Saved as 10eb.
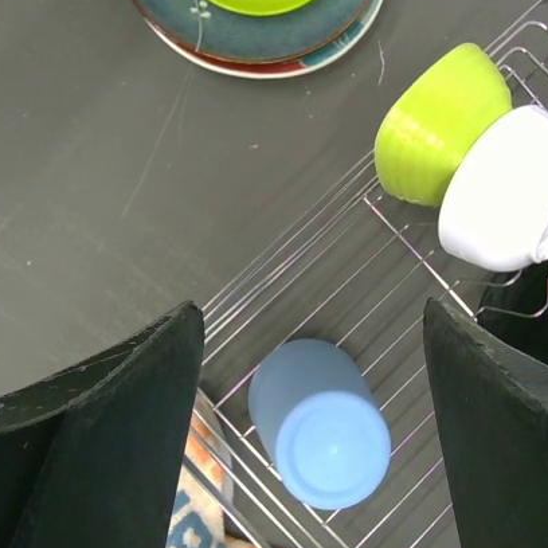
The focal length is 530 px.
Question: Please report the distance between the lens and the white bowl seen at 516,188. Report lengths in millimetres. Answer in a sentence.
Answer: Measured from the camera, the white bowl seen at 516,188 is 301 millimeters away.

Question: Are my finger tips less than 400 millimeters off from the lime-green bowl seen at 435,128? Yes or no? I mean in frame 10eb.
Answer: Yes

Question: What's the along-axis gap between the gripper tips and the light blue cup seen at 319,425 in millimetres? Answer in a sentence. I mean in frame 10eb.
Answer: The remaining forward travel before the fingers are even with the light blue cup seen at 319,425 is 20 millimeters.

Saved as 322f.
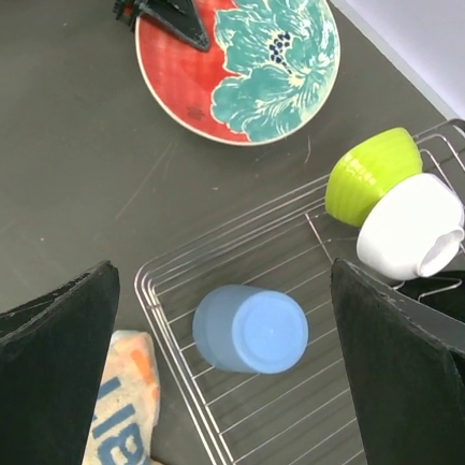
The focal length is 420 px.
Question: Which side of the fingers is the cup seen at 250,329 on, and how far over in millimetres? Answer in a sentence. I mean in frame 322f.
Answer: To be in line with the cup seen at 250,329, the fingertips should slide 15 millimeters to the right.

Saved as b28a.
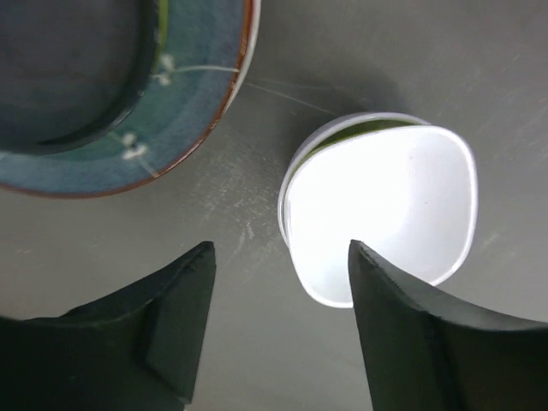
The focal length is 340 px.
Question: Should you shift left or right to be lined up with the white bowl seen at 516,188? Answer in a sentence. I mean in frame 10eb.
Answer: Aligning the TCP with the white bowl seen at 516,188 requires a shift to the right.

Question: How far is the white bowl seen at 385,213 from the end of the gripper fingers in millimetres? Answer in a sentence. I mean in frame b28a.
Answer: The distance from the fingertips to the white bowl seen at 385,213 is 118 millimeters.

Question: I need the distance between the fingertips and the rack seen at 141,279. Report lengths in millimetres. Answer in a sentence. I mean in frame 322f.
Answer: The Euclidean distance from the gripper fingertips to the rack seen at 141,279 is 326 millimeters.

